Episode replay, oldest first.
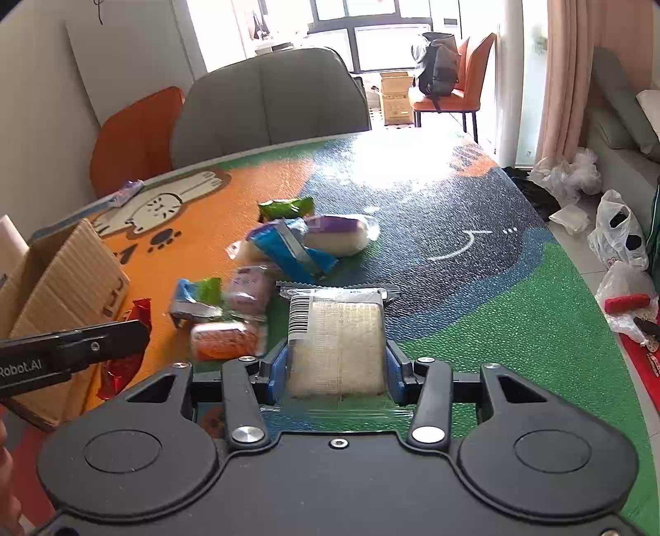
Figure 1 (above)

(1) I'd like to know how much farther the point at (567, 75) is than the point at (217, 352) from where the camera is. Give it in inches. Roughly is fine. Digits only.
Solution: 31
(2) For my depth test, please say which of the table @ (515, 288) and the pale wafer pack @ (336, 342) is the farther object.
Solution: table
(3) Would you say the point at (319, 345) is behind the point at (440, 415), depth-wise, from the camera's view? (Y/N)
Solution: Y
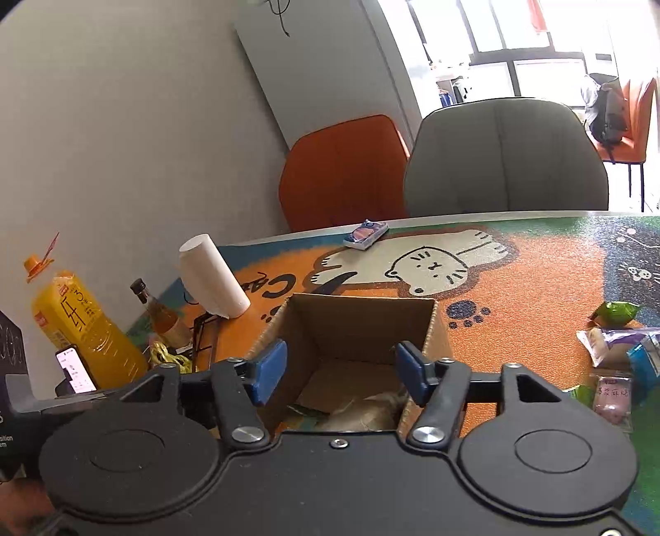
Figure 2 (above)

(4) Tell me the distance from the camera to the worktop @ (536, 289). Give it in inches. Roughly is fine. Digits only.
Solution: 13
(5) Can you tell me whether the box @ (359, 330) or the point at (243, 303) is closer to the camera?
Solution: box @ (359, 330)
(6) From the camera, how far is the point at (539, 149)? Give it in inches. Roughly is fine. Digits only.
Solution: 20
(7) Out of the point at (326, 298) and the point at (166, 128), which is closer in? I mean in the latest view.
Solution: point at (326, 298)
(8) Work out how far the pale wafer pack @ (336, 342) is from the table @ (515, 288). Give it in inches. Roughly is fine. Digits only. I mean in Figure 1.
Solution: 7
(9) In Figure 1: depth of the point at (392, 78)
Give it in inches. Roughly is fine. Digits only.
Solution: 84
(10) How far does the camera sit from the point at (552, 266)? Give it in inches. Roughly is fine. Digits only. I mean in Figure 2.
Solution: 13
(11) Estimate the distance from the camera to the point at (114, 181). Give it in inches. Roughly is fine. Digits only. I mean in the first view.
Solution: 32
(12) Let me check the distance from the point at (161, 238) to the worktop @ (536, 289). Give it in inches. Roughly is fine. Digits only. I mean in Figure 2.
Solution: 34
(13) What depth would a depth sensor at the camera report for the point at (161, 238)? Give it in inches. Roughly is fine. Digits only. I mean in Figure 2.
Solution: 29
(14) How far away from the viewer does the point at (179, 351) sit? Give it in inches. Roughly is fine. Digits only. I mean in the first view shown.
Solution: 9
